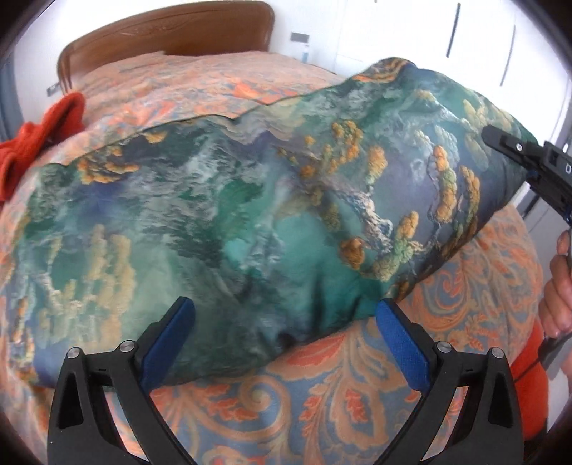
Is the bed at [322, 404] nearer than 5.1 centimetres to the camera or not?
no
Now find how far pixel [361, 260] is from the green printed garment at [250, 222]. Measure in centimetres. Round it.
approximately 8 centimetres
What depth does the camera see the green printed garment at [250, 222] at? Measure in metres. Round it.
approximately 0.15 metres
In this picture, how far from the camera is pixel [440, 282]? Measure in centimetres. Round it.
approximately 17 centimetres
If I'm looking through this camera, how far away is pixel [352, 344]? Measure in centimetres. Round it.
approximately 14 centimetres
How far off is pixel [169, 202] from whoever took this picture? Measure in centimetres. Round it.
approximately 15 centimetres
